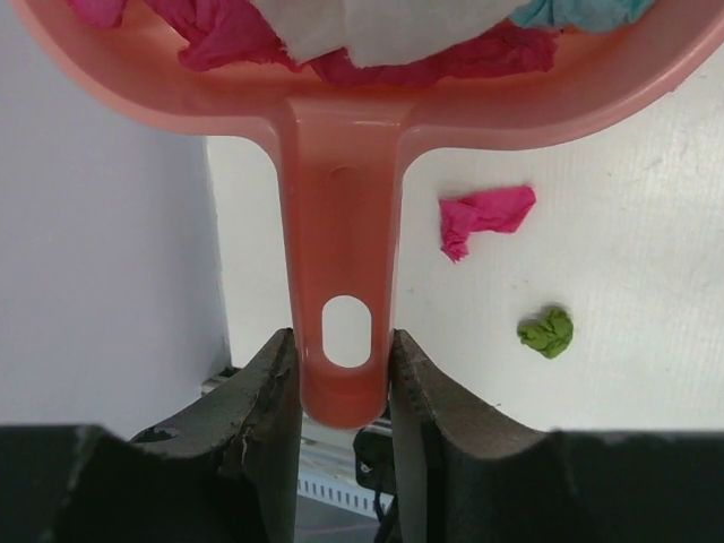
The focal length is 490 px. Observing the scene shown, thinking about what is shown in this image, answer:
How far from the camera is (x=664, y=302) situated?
1.274 ft

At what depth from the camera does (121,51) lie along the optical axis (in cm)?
11.1

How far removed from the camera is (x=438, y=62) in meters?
0.108

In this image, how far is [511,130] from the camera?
0.100 metres

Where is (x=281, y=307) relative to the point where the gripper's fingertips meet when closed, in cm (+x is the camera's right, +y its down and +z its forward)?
(-8.5, 1.8, 38.9)

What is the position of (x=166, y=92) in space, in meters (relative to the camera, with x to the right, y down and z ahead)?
(-0.044, -0.041, 0.111)

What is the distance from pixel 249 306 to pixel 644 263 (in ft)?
1.283

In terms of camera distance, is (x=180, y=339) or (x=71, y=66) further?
(x=180, y=339)

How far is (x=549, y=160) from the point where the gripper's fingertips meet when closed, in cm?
30.8

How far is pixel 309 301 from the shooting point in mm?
119

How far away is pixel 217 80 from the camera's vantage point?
114 millimetres

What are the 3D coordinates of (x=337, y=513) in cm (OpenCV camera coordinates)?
(-2.8, 28.3, 56.6)

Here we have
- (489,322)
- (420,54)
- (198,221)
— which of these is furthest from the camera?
(198,221)

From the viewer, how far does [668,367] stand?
40.0 cm

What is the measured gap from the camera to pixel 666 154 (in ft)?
1.186

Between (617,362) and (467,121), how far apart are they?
38.2cm

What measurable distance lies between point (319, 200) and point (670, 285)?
372 millimetres

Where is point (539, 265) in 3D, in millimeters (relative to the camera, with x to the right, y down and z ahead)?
(150, -5, 418)

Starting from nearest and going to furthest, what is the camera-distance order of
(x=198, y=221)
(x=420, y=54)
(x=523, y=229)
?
(x=420, y=54)
(x=523, y=229)
(x=198, y=221)

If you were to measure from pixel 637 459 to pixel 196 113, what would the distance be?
4.11 inches

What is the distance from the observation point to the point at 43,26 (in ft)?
0.323

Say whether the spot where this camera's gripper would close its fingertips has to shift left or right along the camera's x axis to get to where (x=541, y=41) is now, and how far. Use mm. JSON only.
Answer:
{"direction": "right", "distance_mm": 42}

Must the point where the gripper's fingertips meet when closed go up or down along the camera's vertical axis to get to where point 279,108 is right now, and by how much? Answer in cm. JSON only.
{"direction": "up", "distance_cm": 5.7}

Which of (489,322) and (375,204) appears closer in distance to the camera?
(375,204)

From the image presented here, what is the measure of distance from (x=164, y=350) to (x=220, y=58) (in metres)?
0.486

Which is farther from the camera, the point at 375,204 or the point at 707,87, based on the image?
the point at 707,87

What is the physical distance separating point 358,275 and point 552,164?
0.327m
